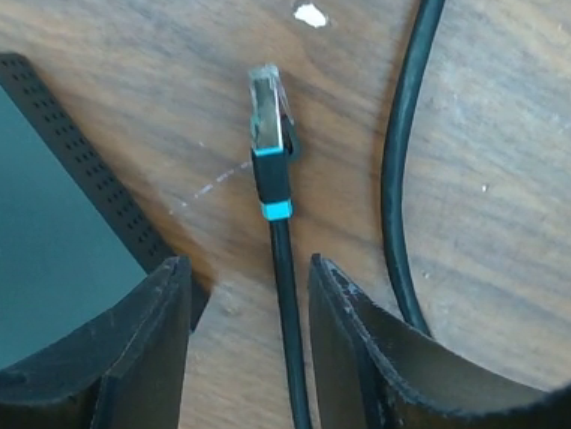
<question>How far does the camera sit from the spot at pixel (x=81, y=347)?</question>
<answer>Around 8.8 cm.</answer>
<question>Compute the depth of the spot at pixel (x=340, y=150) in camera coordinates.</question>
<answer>Around 18.0 cm.</answer>
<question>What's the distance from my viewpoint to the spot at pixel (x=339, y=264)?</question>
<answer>Around 19.0 cm.</answer>
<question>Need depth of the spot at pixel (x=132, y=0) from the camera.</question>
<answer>Around 17.2 cm.</answer>
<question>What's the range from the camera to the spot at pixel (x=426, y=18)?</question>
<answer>Around 15.9 cm.</answer>
